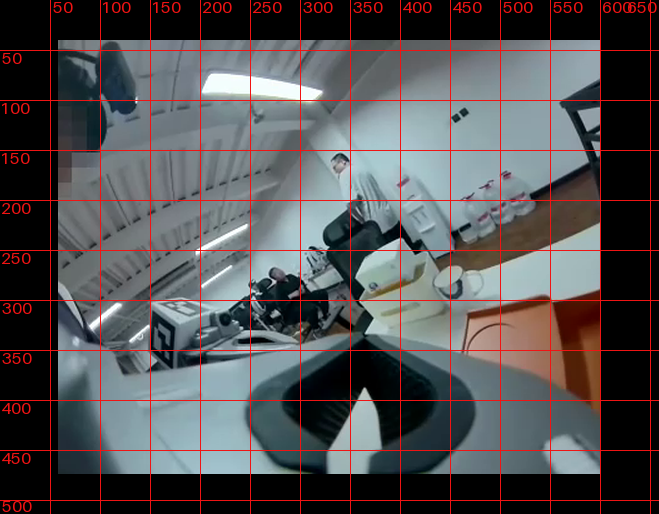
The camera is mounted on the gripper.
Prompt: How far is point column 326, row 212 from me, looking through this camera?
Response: 11.4 ft

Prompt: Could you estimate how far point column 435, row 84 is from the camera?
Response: 5.1 ft

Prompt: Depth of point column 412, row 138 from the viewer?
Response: 6.7 ft

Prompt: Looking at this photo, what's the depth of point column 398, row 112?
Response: 6.5 ft

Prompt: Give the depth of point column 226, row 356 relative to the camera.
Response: 0.6 ft

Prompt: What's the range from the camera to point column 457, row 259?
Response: 6.7 ft

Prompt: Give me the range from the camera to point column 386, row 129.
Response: 7.2 ft

